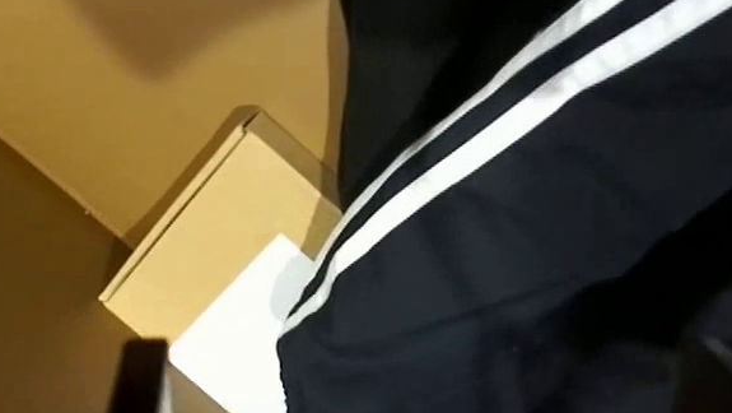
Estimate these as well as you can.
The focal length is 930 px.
Q: Estimate the camera's range to the flat tan carton.
A: 19.8 inches
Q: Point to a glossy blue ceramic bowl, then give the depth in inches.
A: Can't see any glossy blue ceramic bowl
Q: How far is pixel [625, 43] from me, looking through this camera?
A: 11.8 inches
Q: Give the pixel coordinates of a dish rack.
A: Not visible
